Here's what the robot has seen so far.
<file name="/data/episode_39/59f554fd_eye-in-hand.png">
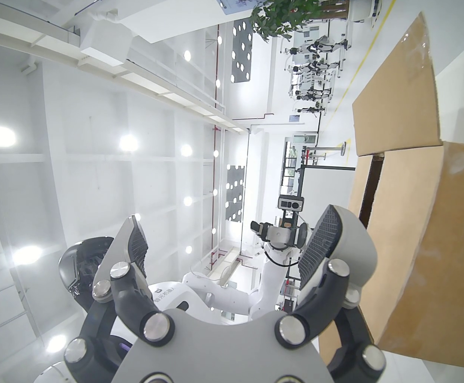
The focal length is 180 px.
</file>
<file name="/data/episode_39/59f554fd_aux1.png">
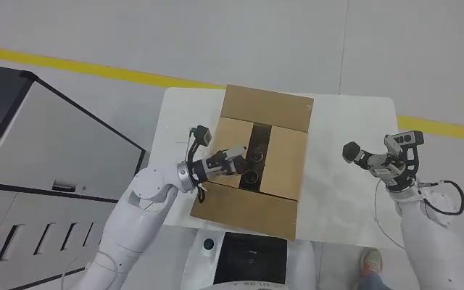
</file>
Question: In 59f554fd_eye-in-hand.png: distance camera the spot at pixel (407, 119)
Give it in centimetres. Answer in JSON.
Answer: {"estimate_cm": 22}

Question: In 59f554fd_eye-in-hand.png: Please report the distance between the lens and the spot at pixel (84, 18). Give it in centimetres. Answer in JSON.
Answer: {"estimate_cm": 299}

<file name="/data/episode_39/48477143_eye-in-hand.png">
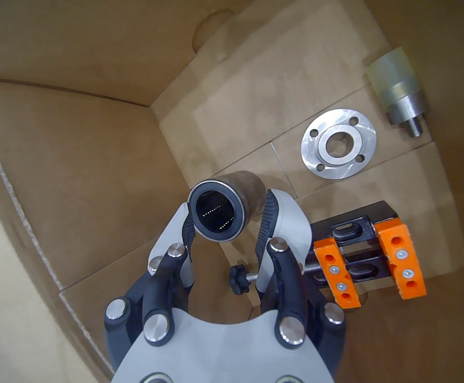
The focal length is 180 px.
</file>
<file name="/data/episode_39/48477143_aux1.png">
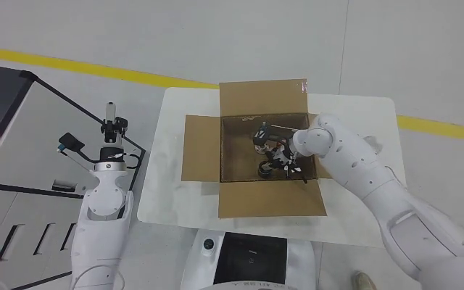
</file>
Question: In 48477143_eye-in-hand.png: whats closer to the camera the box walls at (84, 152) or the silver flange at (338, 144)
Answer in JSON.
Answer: {"estimate": "box walls"}

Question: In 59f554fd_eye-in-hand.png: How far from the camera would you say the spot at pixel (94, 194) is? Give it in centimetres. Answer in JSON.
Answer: {"estimate_cm": 396}

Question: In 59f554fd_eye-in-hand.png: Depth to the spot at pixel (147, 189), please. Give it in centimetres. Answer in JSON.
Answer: {"estimate_cm": 516}

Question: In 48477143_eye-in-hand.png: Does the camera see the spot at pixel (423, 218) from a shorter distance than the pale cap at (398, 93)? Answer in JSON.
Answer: {"estimate": false}

